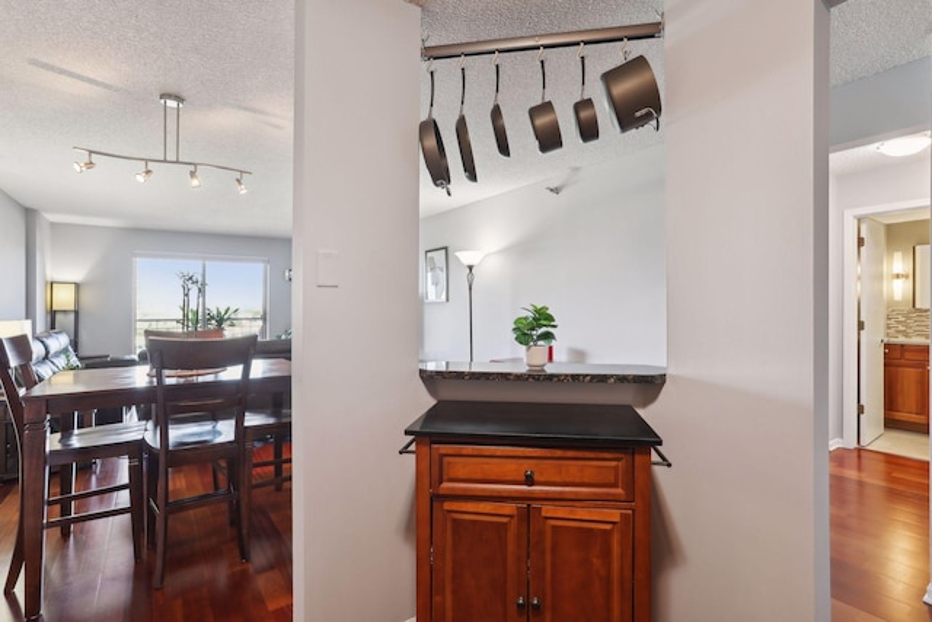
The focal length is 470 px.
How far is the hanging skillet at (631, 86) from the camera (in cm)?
150.1
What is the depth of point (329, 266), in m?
1.489
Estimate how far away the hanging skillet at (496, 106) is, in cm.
166.4
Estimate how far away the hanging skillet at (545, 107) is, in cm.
162.6
